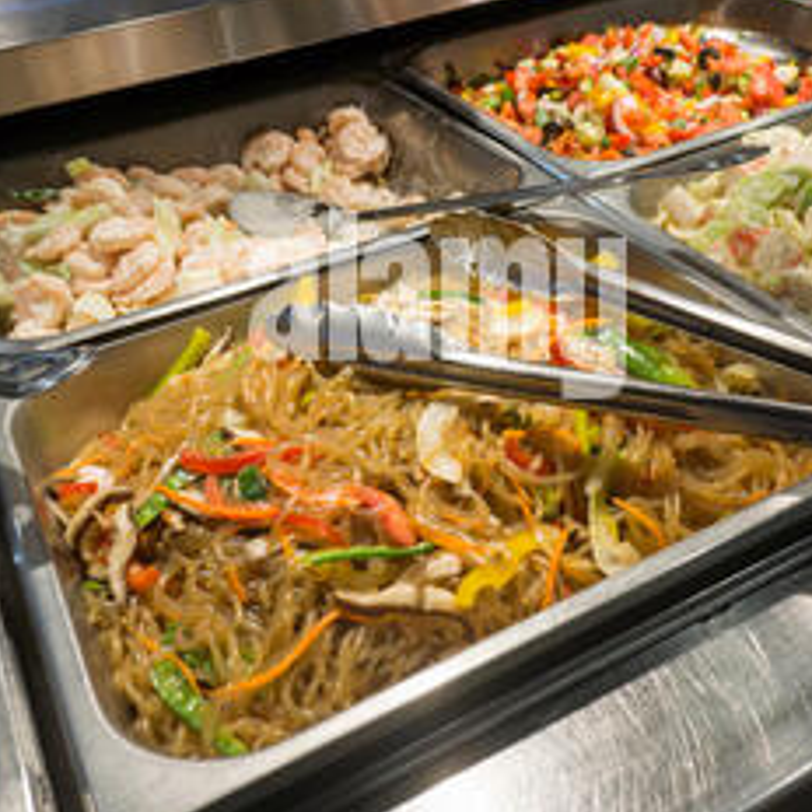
The camera depth at the serving tong at pixel <764, 418> is 52 centimetres.
